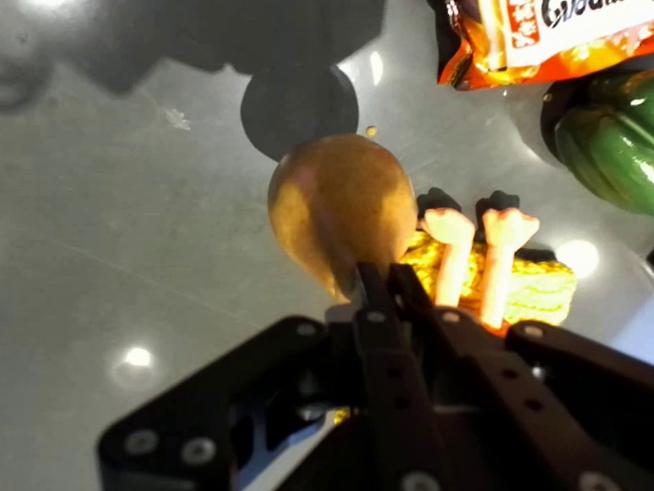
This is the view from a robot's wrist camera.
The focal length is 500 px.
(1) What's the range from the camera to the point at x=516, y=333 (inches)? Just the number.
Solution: 4.8
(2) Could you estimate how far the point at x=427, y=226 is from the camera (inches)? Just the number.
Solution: 13.5
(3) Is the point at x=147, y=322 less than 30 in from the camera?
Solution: yep
